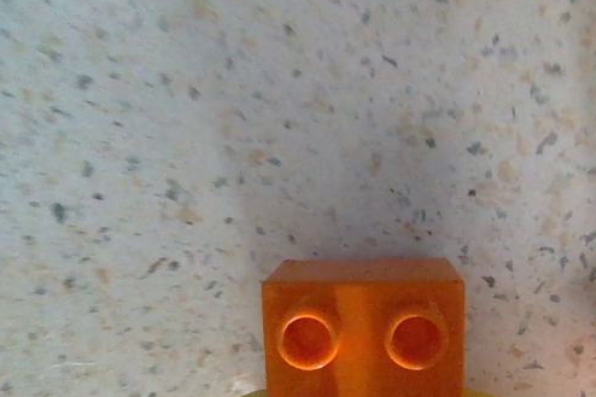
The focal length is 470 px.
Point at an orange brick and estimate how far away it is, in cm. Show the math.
Pixel: (366, 333)
Edge pixels: (269, 392), (462, 392)
Span in the image = 462 - 269 = 193 px
True span ≈ 3.0 cm
Distance from the camera = focal length * true span / span in the image = 470 * 3.0 / 193 = 7.3 cm
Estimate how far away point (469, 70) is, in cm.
9.2
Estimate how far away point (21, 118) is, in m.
0.102
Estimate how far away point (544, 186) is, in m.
0.093
